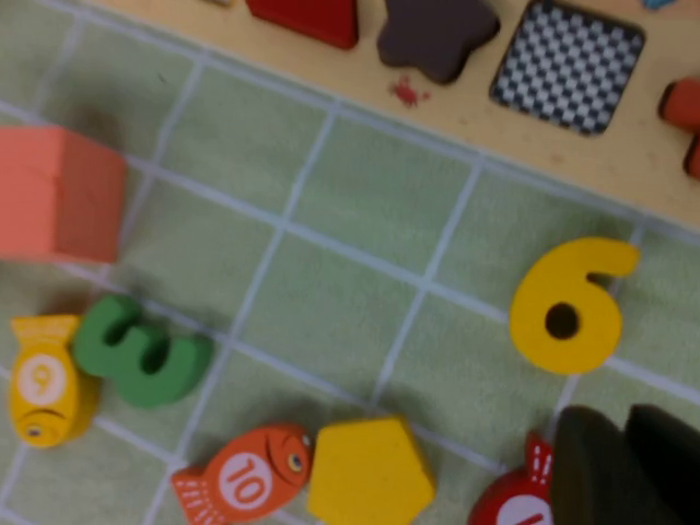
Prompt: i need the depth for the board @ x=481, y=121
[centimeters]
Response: It's 18.7 centimeters away.

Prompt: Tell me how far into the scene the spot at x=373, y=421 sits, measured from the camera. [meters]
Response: Close to 0.190 meters.

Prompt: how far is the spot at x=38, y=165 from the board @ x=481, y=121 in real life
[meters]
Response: 0.123 meters or so.

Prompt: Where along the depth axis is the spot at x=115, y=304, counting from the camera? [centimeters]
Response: Close to 19.8 centimeters.

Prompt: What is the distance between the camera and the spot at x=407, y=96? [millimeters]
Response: Maybe 192 millimeters.

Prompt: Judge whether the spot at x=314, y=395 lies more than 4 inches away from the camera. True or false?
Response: True.

